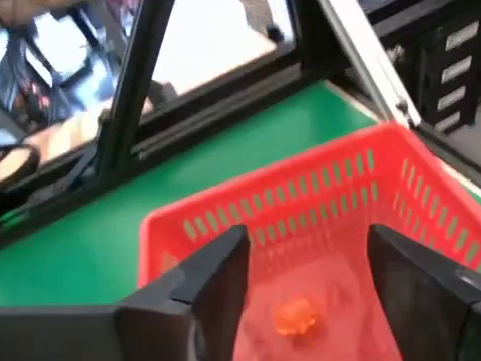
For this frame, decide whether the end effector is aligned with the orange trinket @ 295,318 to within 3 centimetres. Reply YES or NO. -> NO.
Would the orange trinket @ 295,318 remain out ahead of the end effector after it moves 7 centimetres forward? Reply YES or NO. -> NO.
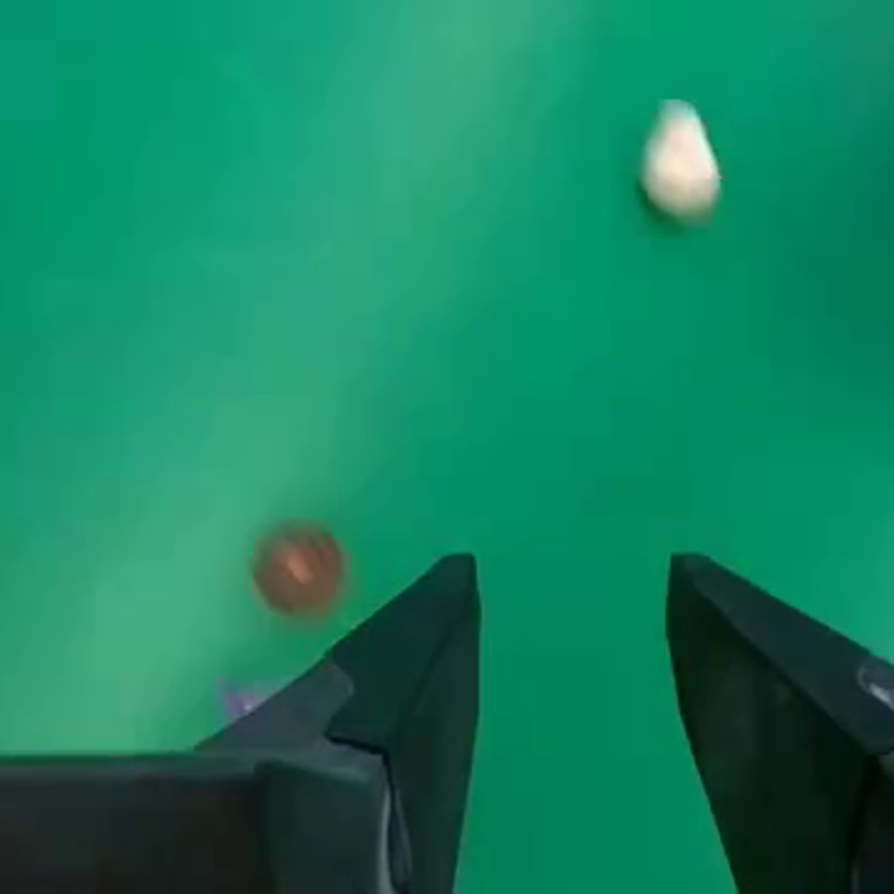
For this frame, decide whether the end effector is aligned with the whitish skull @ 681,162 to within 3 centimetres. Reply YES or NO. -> NO.
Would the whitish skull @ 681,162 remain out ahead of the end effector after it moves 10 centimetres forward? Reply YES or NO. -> YES.
